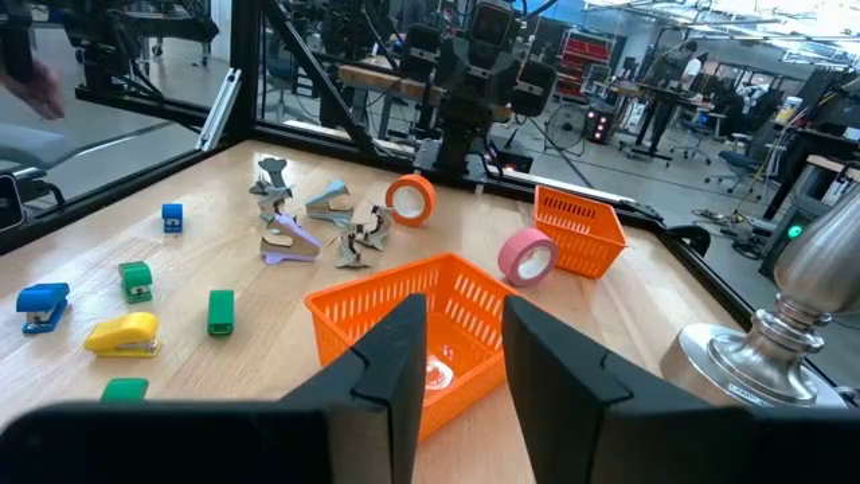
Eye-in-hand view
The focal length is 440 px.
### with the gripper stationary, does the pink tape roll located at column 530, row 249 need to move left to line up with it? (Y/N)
Y.

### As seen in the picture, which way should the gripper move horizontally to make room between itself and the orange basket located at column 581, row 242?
left

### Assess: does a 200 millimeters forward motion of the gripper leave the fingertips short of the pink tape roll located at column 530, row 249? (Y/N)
Y.

